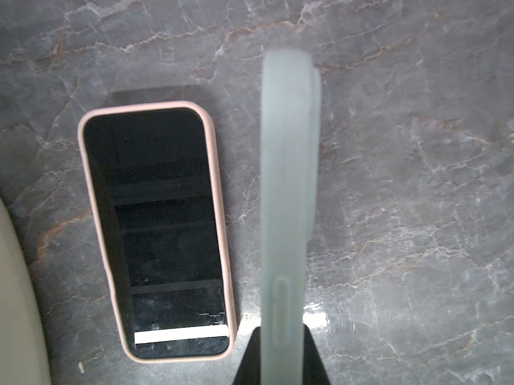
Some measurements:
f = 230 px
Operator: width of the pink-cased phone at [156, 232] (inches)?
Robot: 3.1 in
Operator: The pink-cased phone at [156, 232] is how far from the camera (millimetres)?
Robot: 142 mm
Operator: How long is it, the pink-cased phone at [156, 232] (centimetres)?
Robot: 15.1 cm
